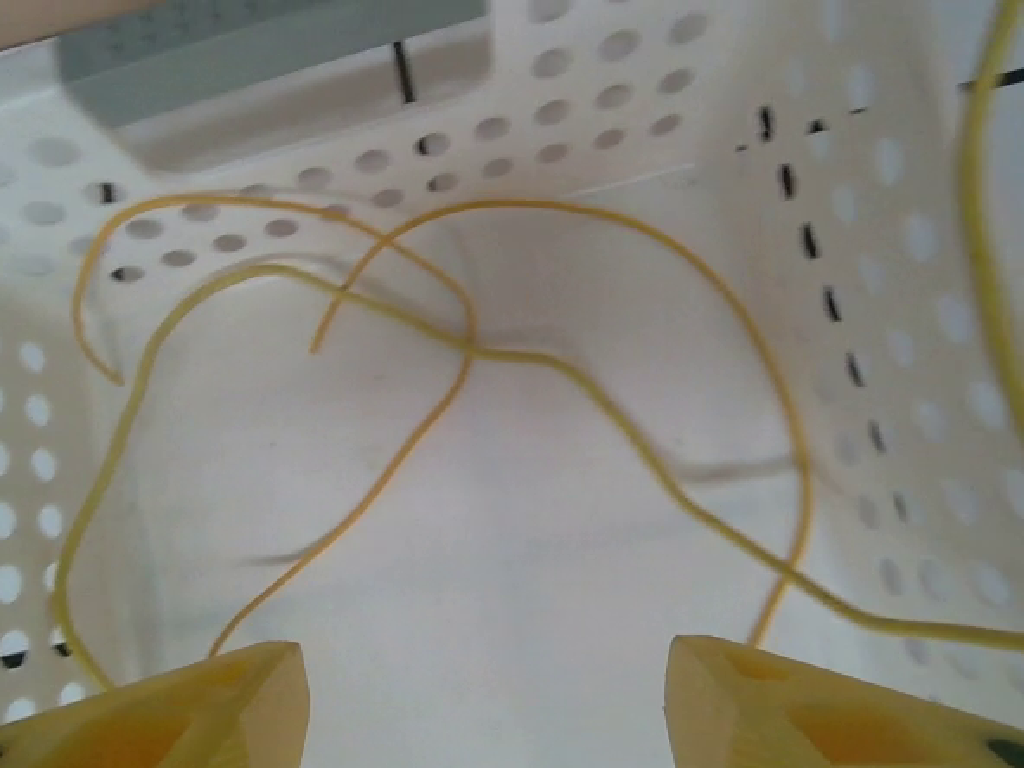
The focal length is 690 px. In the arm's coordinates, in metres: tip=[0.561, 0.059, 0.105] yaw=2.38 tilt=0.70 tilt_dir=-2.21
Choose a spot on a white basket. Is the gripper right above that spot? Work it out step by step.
White basket: pixel (488, 627)
Spot straight below the gripper: (517, 631)
Error right in the picture ≈ -0.007 m
Error up in the picture ≈ 0.002 m
Picture right, in the arm's axes = (cos(yaw), sin(yaw)) = (cos(2.38), sin(2.38)) = (-0.724, 0.690)
Picture up, in the arm's axes = (-sin(yaw), cos(yaw)) = (-0.690, -0.724)
Move = error right * picture right + error up * picture up = -0.007 * (-0.724, 0.690) + 0.002 * (-0.690, -0.724) = (0.004, -0.006) m
Goal = tip + move = (0.561, 0.059) + (0.004, -0.006) = (0.565, 0.053) m
Length of the move = sqrt(0.004^2 + (-0.006)^2) = 0.007 m
Lined up (within 0.02 m)? 0.007 < 0.02, so yes
